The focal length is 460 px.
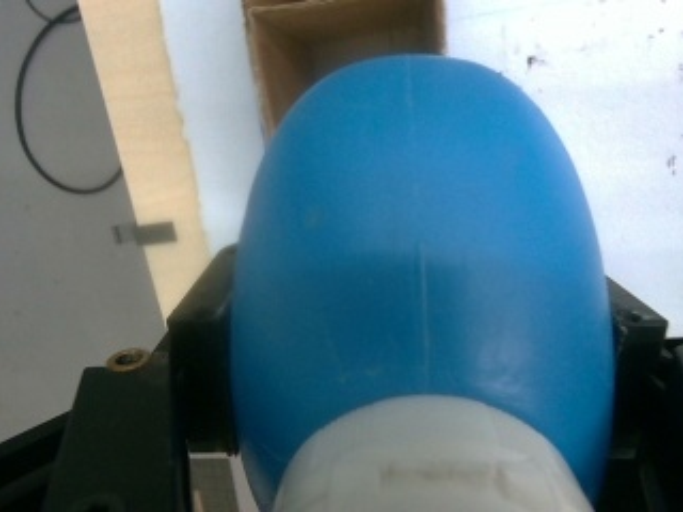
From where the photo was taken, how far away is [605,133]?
0.376 metres

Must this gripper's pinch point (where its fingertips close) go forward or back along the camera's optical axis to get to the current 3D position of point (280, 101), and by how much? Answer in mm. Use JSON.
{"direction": "forward", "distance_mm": 159}

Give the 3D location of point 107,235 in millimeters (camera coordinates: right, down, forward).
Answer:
(-584, -51, 1155)

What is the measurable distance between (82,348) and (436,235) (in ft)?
4.658

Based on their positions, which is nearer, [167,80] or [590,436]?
[590,436]

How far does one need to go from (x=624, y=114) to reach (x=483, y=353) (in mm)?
394

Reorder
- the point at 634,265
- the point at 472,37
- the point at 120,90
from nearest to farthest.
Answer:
1. the point at 472,37
2. the point at 634,265
3. the point at 120,90

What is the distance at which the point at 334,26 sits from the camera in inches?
11.92

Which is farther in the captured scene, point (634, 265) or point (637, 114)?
point (634, 265)

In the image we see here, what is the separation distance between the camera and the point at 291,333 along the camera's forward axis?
6.8 cm

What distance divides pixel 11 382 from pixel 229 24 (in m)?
1.380

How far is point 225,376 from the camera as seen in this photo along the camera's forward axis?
0.253ft

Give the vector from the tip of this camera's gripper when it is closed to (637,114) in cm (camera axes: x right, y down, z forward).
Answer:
(22.8, -12.2, 25.6)

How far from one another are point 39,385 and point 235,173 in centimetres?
124.9

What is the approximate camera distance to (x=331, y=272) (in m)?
0.068

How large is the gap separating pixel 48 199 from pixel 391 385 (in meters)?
1.320

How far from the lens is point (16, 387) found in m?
1.325

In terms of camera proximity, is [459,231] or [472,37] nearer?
[459,231]

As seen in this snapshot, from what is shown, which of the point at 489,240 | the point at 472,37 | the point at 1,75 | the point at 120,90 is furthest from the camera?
the point at 1,75

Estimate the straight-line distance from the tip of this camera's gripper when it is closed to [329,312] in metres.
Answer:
0.048

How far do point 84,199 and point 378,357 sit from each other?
1256 millimetres

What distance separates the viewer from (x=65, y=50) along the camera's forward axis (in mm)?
1037

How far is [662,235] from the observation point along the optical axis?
39.3 centimetres

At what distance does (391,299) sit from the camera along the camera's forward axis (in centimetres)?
6.5

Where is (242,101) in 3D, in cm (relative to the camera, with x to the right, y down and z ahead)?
(-8.8, -13.7, 40.9)

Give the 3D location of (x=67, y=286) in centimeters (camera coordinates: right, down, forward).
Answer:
(-72.0, 8.1, 121.2)

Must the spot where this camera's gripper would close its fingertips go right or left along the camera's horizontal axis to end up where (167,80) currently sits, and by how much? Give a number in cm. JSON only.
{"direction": "left", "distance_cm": 17.0}
